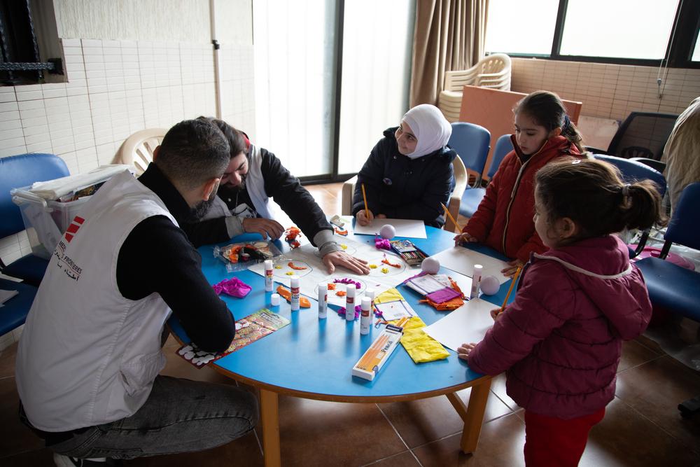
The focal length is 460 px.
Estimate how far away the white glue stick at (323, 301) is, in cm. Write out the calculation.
Opposite edges: (322, 283), (322, 319)
Real size parallel to the image plane ≈ 10.8 cm
Size in the image = 319 - 283 = 36 px
Distance from the camera = focal length · real size / size in the image = 460 · 10.8 / 36 = 138.0 cm
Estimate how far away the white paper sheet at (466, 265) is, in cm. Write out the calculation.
Opposite edges: (436, 253), (509, 279)
Real size parallel to the image plane ≈ 29.9 cm
Size in the image = √((509 - 436)² + (279 - 253)²) = 77 px
Distance from the camera = focal length · real size / size in the image = 460 · 29.9 / 77 = 178.6 cm
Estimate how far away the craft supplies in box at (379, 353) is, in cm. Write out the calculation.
Opposite edges: (405, 318), (359, 378)
Real size parallel to the image plane ≈ 20.1 cm
Size in the image = √((405 - 359)² + (378 - 318)²) = 76 px
Distance from the camera = focal length · real size / size in the image = 460 · 20.1 / 76 = 121.7 cm
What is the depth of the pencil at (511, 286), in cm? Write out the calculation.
Opposite edges: (522, 265), (500, 309)
Real size parallel to the image plane ≈ 16.5 cm
Size in the image = √((522 - 500)² + (309 - 265)²) = 49 px
Distance from the camera = focal length · real size / size in the image = 460 · 16.5 / 49 = 154.9 cm
